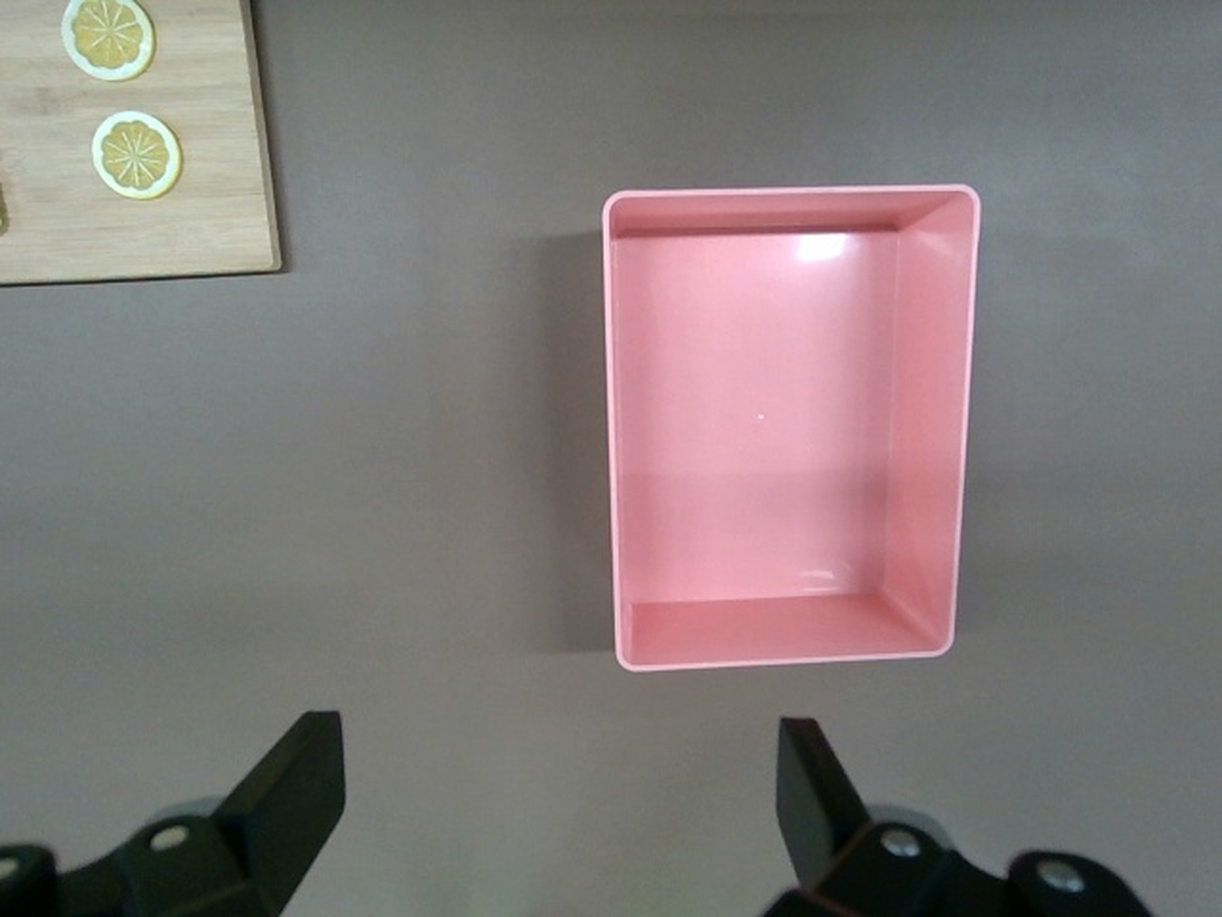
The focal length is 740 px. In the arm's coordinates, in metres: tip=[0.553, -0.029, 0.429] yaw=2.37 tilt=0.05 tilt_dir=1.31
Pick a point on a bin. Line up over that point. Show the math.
Bin: pixel (944, 421)
Spot straight below the gripper: (582, 449)
Gap right in the picture ~ 0.255 m
Gap up in the picture ~ 0.028 m
Picture right, in the arm's axes = (cos(yaw), sin(yaw)) = (cos(2.37), sin(2.37)) = (-0.717, 0.697)
Picture up, in the arm's axes = (-sin(yaw), cos(yaw)) = (-0.697, -0.717)
Move = gap right * picture right + gap up * picture up = 0.255 * (-0.717, 0.697) + 0.028 * (-0.697, -0.717) = (-0.202, 0.158) m
Target = tip + move = (0.553, -0.029) + (-0.202, 0.158) = (0.351, 0.129) m
Length of the move = sqrt((-0.202)**2 + 0.158**2) = 0.256 m
Already lined up (within 0.02 m)? 0.256 >= 0.02, so no
